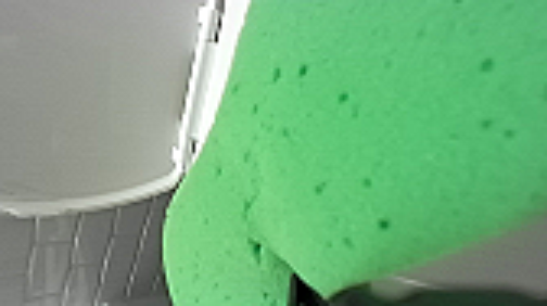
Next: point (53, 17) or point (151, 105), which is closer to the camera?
point (53, 17)

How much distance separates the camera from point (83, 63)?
32.3 cm

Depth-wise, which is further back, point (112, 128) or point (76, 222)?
point (76, 222)

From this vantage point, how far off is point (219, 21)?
35.4 cm

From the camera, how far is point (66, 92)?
32.4 cm

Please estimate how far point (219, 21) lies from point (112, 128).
19.1 cm

